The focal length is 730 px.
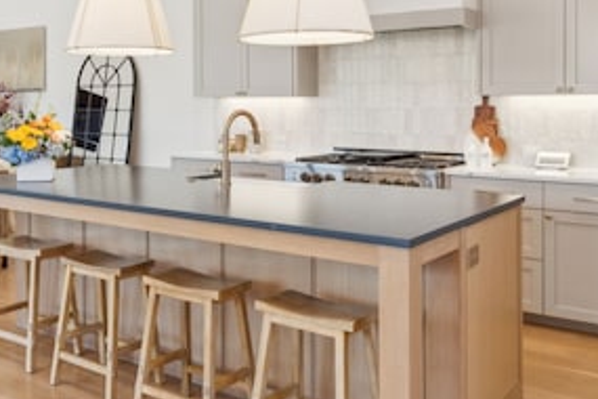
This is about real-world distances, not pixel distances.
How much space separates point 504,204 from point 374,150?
243 cm

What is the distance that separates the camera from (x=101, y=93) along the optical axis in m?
6.98

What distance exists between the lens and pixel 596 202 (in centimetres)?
415

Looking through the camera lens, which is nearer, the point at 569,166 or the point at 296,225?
the point at 296,225

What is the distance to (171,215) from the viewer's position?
2787 mm

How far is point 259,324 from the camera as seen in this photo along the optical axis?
3.21 meters

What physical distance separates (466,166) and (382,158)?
563 millimetres

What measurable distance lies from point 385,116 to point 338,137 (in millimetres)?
412

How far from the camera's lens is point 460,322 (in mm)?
2727

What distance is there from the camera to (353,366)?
3.00m

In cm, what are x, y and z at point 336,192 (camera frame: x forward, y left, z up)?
(327, -16, 4)

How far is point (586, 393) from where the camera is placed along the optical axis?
11.6ft

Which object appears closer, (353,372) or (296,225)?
(296,225)

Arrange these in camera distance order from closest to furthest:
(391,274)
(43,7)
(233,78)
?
(391,274)
(233,78)
(43,7)

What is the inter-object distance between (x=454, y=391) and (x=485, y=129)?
2.50 metres

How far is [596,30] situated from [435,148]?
4.20 ft

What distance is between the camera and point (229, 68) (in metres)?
5.67

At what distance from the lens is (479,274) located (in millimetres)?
2849

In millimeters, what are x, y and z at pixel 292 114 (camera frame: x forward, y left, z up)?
(5799, 58, 680)

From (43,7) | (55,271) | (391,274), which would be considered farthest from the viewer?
(43,7)

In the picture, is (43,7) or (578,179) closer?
(578,179)

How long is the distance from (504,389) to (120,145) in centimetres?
465

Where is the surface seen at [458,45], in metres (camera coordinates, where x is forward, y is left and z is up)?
(4.96, -1.06, 1.04)
